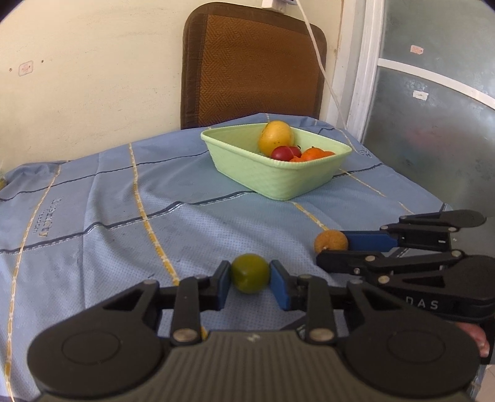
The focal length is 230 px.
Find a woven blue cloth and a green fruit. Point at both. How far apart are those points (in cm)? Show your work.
Woven blue cloth: at (88, 246), depth: about 16.8 cm
Green fruit: at (250, 271), depth: about 13.9 cm
Difference across the image: about 14.7 cm
Depth difference = 16.8 - 13.9 = 2.9 cm
Total distance = sqrt(difference across the image^2 + depth difference^2) = sqrt(14.7^2 + 2.9^2) = 15.0 cm
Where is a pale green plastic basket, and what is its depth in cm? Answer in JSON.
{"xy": [243, 162], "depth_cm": 25.3}
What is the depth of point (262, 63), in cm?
42.1
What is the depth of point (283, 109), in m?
0.517
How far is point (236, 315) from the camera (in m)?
0.139
